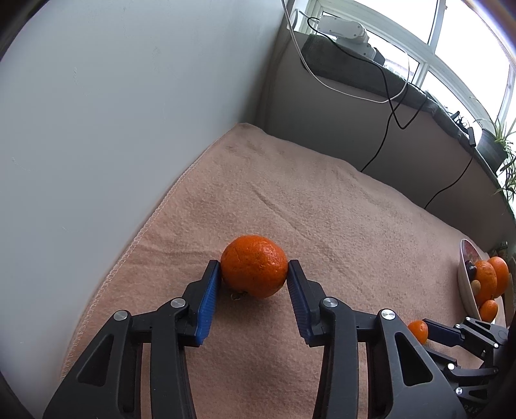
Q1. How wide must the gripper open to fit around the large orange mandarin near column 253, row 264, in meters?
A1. About 0.038 m across.

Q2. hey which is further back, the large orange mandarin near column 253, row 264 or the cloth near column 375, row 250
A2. The cloth is farther.

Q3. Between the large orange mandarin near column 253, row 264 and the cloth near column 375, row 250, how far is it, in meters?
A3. I'd say 0.141 m.

